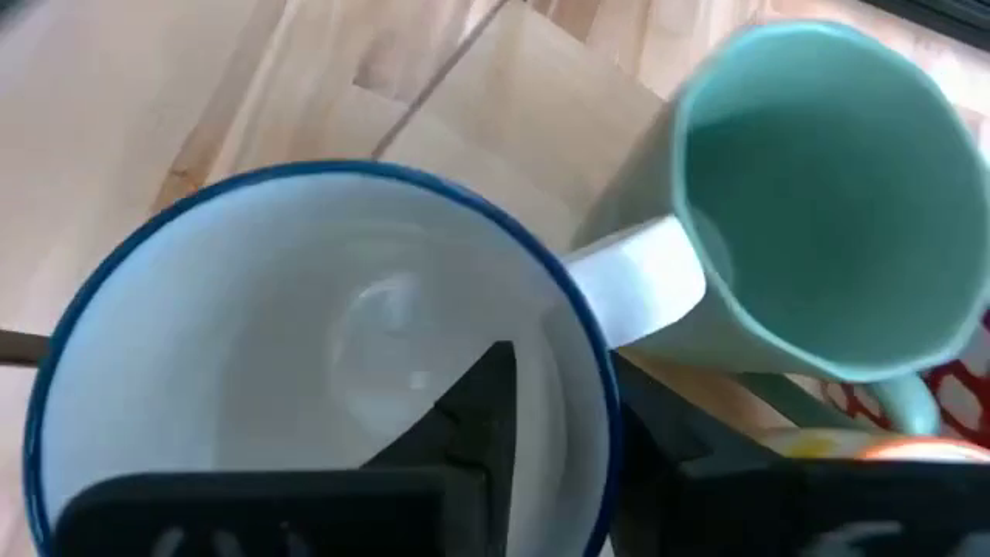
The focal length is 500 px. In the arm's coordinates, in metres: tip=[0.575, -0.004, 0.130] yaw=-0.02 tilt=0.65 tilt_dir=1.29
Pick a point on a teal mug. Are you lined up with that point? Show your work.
Teal mug: at (819, 201)
Going straight down, the gripper lands at: (475, 393)
Error right in the picture ≈ 0.103 m
Error up in the picture ≈ 0.059 m
Picture right, in the arm's axes = (cos(yaw), sin(yaw)) = (cos(-0.02), sin(-0.02)) = (1.000, -0.020)
Picture up, in the arm's axes = (-sin(yaw), cos(yaw)) = (0.020, 1.000)
Move = error right × picture right + error up × picture up = 0.103 × (1.000, -0.020) + 0.059 × (0.020, 1.000) = (0.104, 0.057) m
Goal = tip + move = (0.575, -0.004) + (0.104, 0.057) = (0.679, 0.053) m
Distance to move = √(0.104² + 0.057²) = 0.119 m
Lined up (within 0.02 m)? 0.119 ≥ 0.02, so no
